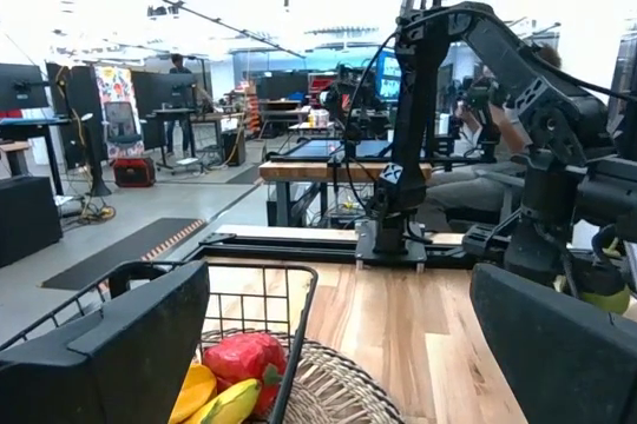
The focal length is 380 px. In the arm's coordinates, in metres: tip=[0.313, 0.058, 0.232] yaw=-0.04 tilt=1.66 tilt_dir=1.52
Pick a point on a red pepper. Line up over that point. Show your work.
Red pepper: at (243, 356)
Going straight down, the gripper lands: below the image
Offset right in the image ≈ -0.083 m
Offset up in the image ≈ 0.214 m
Image right, in the arm's axes = (cos(yaw), sin(yaw)) = (cos(-0.04), sin(-0.04)) = (0.999, -0.040)
Image up, in the arm's axes = (-sin(yaw), cos(yaw)) = (0.040, 0.999)
Move = offset right * image right + offset up * image up = -0.083 * (0.999, -0.040) + 0.214 * (0.040, 0.999) = (-0.074, 0.217) m
New position = tip + move = (0.313, 0.058) + (-0.074, 0.217) = (0.239, 0.275) m
Length of the move = sqrt((-0.074)^2 + 0.217^2) = 0.229 m
Already lined up (within 0.02 m)? 0.229 >= 0.02, so no
